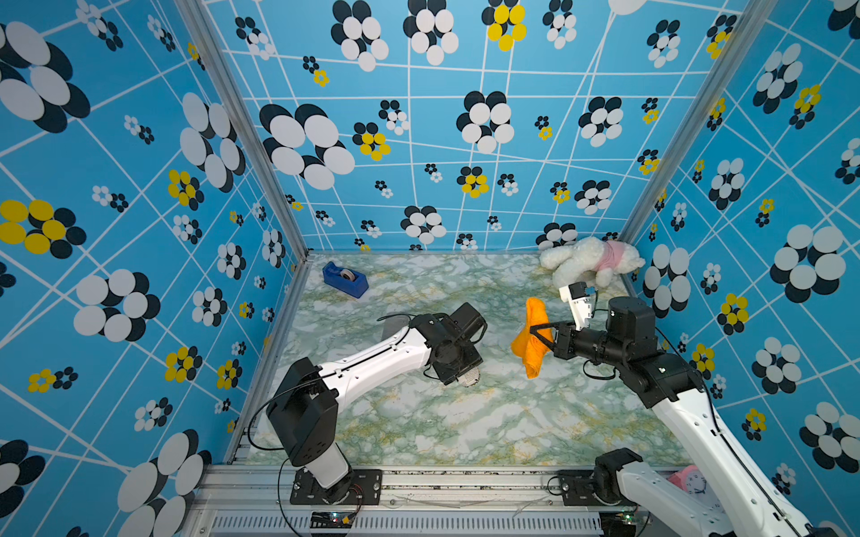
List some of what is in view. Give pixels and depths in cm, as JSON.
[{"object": "blue tape dispenser", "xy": [354, 284], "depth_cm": 107.2}]
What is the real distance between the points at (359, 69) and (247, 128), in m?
0.345
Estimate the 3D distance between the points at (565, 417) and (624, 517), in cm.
22.6
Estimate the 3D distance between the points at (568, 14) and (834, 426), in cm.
95.5
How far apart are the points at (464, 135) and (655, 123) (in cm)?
52.0
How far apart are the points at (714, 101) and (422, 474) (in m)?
1.157
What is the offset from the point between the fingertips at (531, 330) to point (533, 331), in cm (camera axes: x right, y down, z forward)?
0.2, 0.1, -1.2
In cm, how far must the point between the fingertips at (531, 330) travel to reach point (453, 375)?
19.4
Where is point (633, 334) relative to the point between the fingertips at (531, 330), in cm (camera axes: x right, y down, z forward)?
11.5, -1.9, -17.8
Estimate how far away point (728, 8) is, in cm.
70.8
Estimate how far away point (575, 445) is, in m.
0.811
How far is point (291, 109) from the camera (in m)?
0.875
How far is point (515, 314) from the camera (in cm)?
105.4
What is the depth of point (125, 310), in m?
0.576
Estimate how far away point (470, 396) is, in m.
0.891
